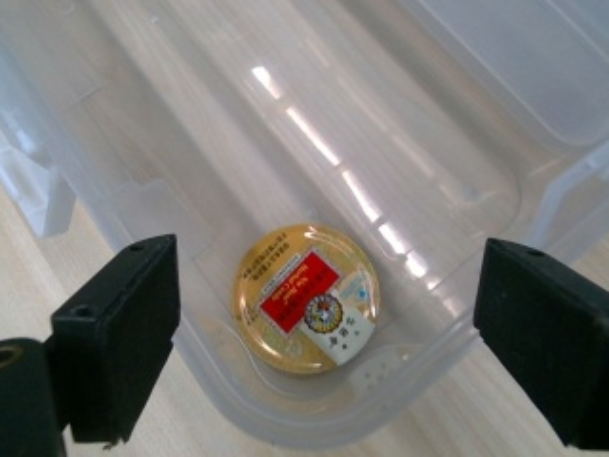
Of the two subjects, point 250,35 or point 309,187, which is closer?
point 309,187

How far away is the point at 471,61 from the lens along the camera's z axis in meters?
0.261

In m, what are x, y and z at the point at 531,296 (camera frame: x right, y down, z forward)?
(0.043, 0.013, 0.080)

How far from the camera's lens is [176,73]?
25.2cm

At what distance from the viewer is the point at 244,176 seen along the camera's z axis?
237mm

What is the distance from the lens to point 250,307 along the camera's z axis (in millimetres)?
194

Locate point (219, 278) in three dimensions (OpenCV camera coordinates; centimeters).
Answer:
(-4.6, 2.7, 22.1)

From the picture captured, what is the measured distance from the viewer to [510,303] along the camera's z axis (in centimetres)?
8.7

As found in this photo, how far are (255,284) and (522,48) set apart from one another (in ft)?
0.730

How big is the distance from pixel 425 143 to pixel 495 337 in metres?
0.174

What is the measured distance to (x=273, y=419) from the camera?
8.06 inches

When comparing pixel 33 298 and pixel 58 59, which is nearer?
pixel 33 298

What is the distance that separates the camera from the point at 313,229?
0.204 meters

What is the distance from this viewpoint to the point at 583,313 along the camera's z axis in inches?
2.67

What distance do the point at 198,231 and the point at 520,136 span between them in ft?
0.644

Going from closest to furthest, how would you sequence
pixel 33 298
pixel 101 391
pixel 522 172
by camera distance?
pixel 101 391 → pixel 33 298 → pixel 522 172

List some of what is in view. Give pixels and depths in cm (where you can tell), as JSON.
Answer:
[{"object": "round gold tin", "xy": [305, 296], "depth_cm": 19.6}, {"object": "clear plastic box", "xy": [417, 122]}]

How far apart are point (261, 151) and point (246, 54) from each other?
0.067 metres
